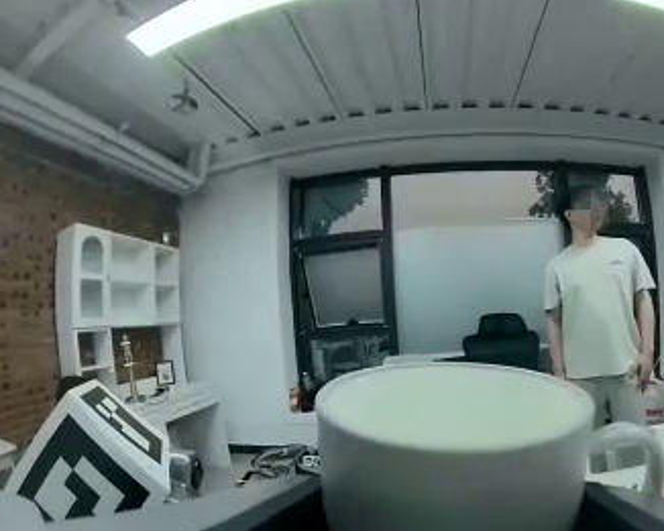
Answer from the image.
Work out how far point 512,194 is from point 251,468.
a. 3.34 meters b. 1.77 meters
a

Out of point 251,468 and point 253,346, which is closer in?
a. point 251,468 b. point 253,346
a

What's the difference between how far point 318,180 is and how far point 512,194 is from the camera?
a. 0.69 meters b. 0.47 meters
a

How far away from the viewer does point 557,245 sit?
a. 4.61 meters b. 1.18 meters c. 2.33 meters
c

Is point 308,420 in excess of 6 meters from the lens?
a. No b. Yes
a

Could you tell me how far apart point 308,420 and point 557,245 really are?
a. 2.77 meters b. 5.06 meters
a

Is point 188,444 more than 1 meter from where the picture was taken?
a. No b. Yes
b

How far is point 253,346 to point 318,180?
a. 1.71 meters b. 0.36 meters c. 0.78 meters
a

